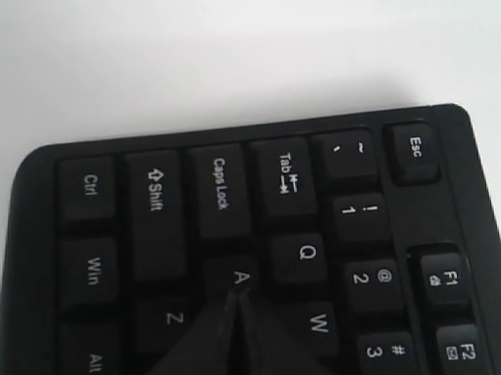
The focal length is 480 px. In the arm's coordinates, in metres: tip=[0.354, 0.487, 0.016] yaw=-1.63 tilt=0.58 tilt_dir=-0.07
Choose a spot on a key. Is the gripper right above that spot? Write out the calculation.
Key: pixel (241, 277)
Spot straight below the gripper: (233, 345)
Gap right in the picture ≈ 0.001 m
Gap up in the picture ≈ 0.019 m
Picture right, in the arm's axes = (cos(yaw), sin(yaw)) = (cos(-1.63), sin(-1.63)) = (-0.059, -0.998)
Picture up, in the arm's axes = (-sin(yaw), cos(yaw)) = (0.998, -0.059)
Move = gap right × picture right + gap up × picture up = 0.001 × (-0.059, -0.998) + 0.019 × (0.998, -0.059) = (0.019, -0.002) m
New position = tip + move = (0.354, 0.487) + (0.019, -0.002) = (0.373, 0.485) m
Distance to move = √(0.019² + (-0.002)²) = 0.019 m
Lined up (within 0.02 m)? 0.019 < 0.02, so yes
